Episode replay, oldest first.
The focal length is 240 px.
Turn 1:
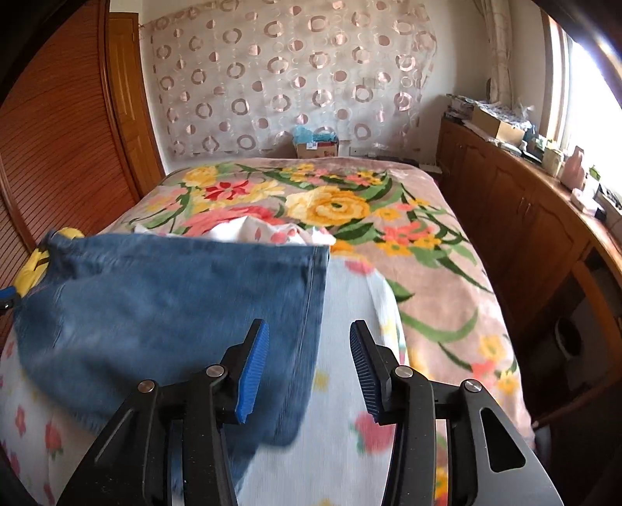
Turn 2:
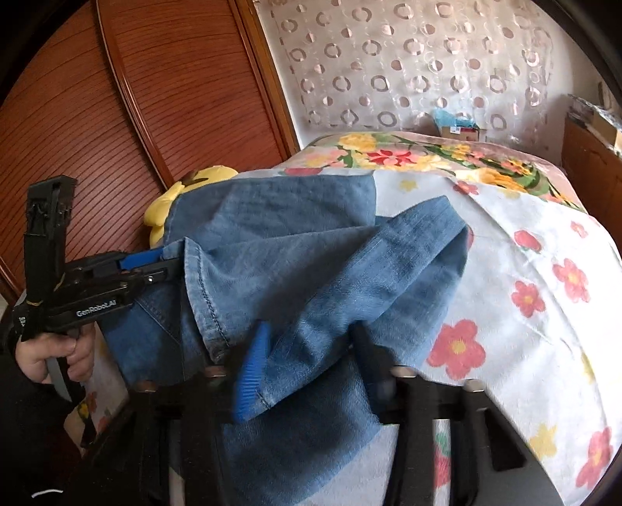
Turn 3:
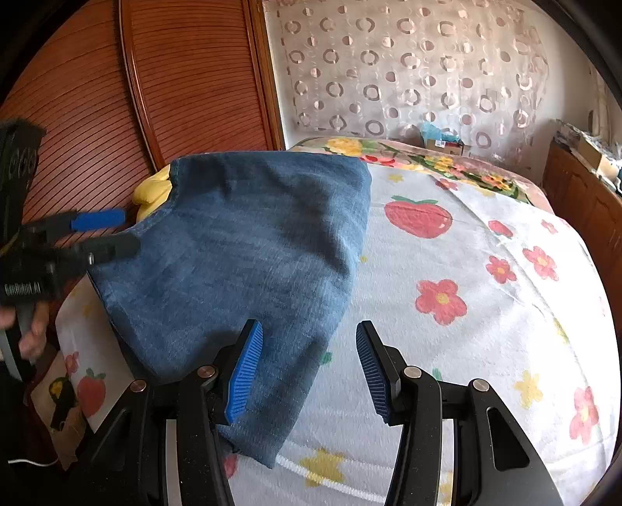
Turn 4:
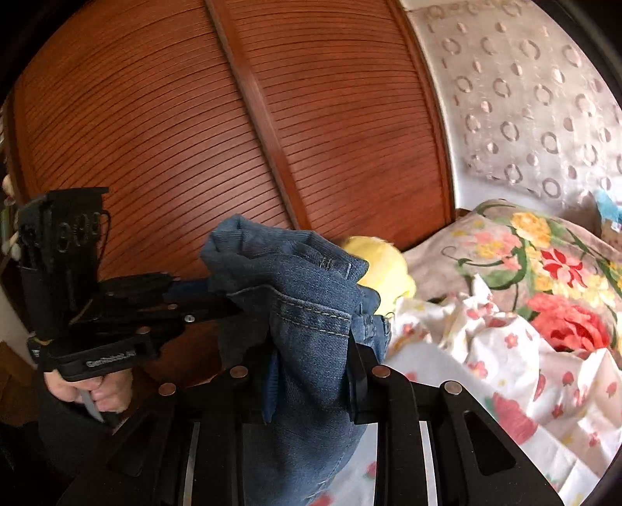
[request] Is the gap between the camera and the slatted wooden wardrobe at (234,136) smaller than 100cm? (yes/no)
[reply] Yes.
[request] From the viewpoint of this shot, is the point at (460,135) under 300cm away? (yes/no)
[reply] Yes.
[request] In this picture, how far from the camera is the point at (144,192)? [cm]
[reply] The depth of the point at (144,192) is 45.7cm.
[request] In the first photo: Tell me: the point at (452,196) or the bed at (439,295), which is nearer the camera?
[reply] Between the point at (452,196) and the bed at (439,295), the lens is nearest to the bed at (439,295).
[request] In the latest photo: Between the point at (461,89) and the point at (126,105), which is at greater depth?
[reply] Ranking the point at (461,89) and the point at (126,105) by depth, the farther comes out as the point at (461,89).
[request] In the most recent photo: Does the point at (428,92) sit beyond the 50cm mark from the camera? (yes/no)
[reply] Yes.
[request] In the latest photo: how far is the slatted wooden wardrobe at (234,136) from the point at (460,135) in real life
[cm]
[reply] From the point at (460,135) to the slatted wooden wardrobe at (234,136) it is 183.9cm.
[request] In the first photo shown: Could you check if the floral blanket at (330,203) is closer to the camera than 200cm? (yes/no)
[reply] Yes.
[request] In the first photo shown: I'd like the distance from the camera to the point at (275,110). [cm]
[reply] The point at (275,110) appears at a camera distance of 160.6cm.
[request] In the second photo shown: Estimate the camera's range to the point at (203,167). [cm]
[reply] The camera sees the point at (203,167) at a depth of 80.4cm.
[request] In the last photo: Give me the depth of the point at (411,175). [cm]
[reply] The point at (411,175) appears at a camera distance of 78.0cm.
